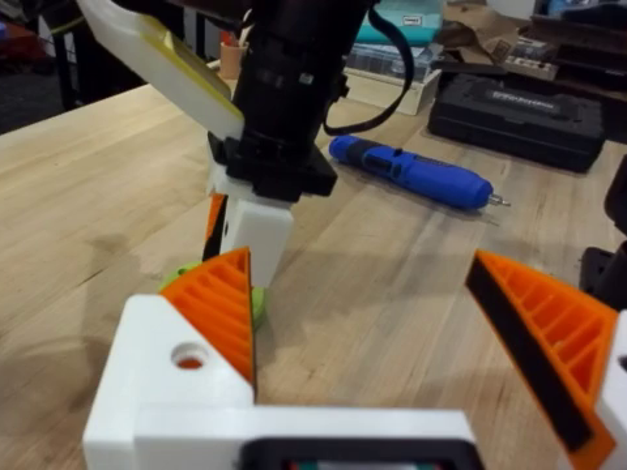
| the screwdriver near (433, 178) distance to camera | 22.1 inches. |
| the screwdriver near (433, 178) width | 1.7 inches. |
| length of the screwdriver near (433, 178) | 9.1 inches. |
